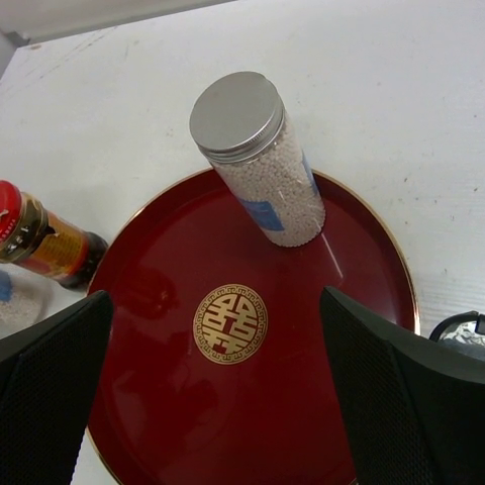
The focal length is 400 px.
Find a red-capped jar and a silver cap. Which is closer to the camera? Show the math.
Red-capped jar: at (7, 226), depth ~ 31.9 cm
Silver cap: at (238, 113), depth ~ 23.2 cm
Comparison: 23.2 < 31.9
Closer: silver cap
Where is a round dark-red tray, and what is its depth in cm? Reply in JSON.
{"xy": [180, 418], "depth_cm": 33.4}
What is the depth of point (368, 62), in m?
0.400
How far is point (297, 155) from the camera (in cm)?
26.4
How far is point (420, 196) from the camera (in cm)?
32.7
